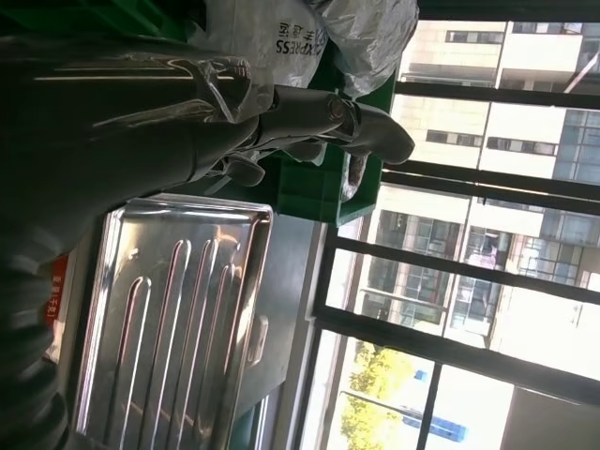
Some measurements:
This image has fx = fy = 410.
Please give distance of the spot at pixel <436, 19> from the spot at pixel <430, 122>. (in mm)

about 599 millimetres

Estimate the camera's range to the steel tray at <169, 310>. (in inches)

about 12.5 inches

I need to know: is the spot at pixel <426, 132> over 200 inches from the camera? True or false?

false

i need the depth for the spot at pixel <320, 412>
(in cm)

about 247.3 centimetres

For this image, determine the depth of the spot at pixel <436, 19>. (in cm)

about 225.2 centimetres

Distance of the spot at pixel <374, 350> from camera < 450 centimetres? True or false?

true

